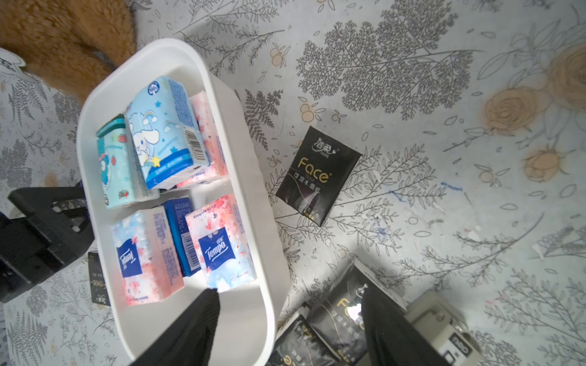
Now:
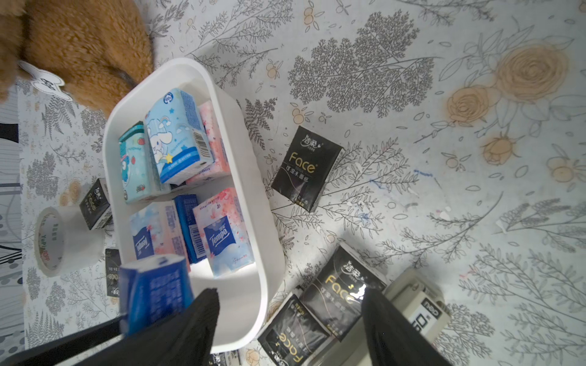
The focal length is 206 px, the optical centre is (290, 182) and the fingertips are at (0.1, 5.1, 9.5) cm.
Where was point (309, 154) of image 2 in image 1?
[321, 161]
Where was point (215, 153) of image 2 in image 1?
[211, 154]
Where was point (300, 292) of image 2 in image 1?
[307, 312]
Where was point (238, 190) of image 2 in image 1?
[237, 197]
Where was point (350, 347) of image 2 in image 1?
out of view
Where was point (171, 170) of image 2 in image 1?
[158, 174]
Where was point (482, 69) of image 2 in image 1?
[531, 68]
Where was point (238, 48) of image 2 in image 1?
[237, 28]
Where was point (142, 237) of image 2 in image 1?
[127, 250]
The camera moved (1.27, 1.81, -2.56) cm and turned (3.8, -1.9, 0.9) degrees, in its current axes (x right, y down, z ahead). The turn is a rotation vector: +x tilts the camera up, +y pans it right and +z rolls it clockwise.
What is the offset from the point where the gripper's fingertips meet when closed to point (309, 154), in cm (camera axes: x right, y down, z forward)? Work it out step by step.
Same point in image 1: (321, 161)
Lens distortion: small
Corrected for the turn = (321, 161) rotated by (-3.8, 1.9, -0.9) degrees = (328, 174)
Shift in y = 174 - 154 = 20 px
Pixels from centre = 174 - 182 = -8 px
Depth = (focal length * move down - pixels from centre * move ahead) / shift = (206 * 1.81 - (-8) * (-2.56)) / 20 = (372.86 - 20.48) / 20 = 352.38 / 20 = 17.6 cm
Right of the camera ≈ 1.6 cm
Down from the camera ≈ -2.2 cm
From the fingertips = (right, down, depth) - fingertips = (1.6, -2.2, 17.6) - (0.1, 5.1, 9.5) = (1.5, -7.3, 8.1) cm
Would closing now pinch that exact spot? no
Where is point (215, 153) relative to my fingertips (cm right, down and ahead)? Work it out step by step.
Same point in image 1: (211, 154)
Lens distortion: small
Corrected for the turn = (211, 154) rotated by (-3.8, 1.9, -0.9) degrees = (219, 169)
Shift in y = 169 - 153 = 16 px
Pixels from centre = 169 - 182 = -13 px
Depth = (focal length * move down - pixels from centre * move ahead) / shift = (206 * 1.81 - (-13) * (-2.56)) / 16 = (372.86 - 33.28) / 16 = 339.58 / 16 = 21.2 cm
Right of the camera = (x - centre x) * depth / focal length = (215 - 290) * 21.2 / 206 = -7.7 cm
Down from the camera = (y - centre y) * depth / focal length = (153 - 182) * 21.2 / 206 = -3.0 cm
From the fingertips = (right, down, depth) - fingertips = (-7.7, -3.0, 21.2) - (0.1, 5.1, 9.5) = (-7.8, -8.1, 11.7) cm
Would closing now pinch that exact spot? no
